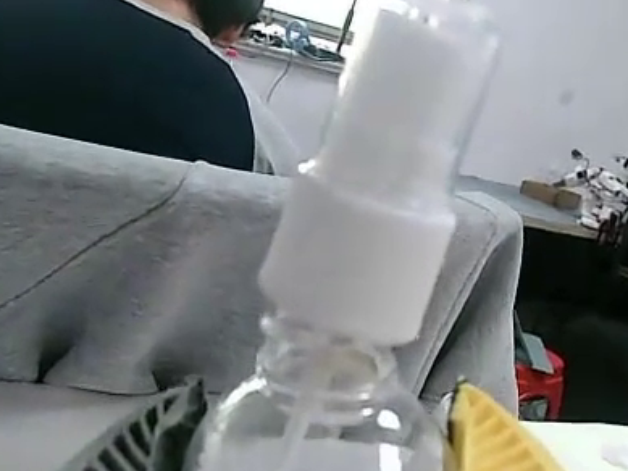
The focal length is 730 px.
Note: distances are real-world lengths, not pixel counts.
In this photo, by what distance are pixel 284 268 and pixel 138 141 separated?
480mm

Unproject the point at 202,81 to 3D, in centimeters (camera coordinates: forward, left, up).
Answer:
(58.3, 8.9, 12.3)

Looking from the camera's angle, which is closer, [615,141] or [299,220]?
[299,220]

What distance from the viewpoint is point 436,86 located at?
0.091 meters

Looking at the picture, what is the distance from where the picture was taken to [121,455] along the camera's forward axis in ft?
0.324

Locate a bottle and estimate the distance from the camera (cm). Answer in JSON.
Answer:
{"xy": [322, 436], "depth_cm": 10.1}

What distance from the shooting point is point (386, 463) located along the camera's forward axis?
0.103 meters

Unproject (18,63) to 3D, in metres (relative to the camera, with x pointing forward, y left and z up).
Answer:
(0.539, 0.219, 0.127)

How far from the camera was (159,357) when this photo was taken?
405 mm

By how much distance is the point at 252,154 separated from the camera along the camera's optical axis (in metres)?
0.580

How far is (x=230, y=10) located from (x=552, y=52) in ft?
5.187

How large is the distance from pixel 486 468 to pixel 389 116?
0.168 ft

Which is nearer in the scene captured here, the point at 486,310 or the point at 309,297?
the point at 309,297

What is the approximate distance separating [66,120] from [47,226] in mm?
262

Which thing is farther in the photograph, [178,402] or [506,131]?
[506,131]

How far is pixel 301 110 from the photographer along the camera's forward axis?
77.32 inches

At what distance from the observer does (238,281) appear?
0.367 meters

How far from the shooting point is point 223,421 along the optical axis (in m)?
0.105
